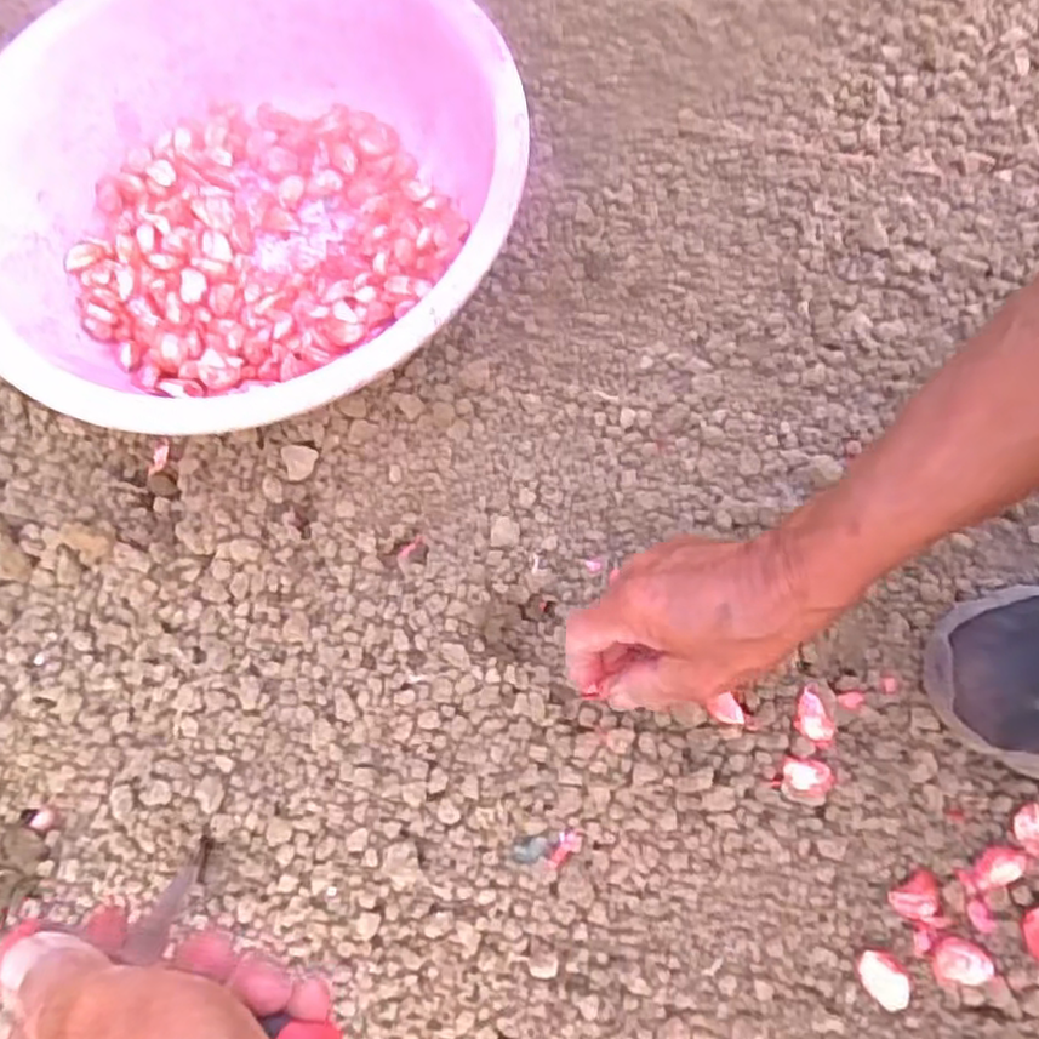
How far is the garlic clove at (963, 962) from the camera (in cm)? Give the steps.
Opposite edges: (931, 962), (993, 962)
Physical size: about 3.3 cm
Size in pixels = 993 - 931 = 62 px
Focal length: about 860 px
Distance = focal length * physical size / size in pixels = 860 * 3.3 / 62 = 45.8 cm
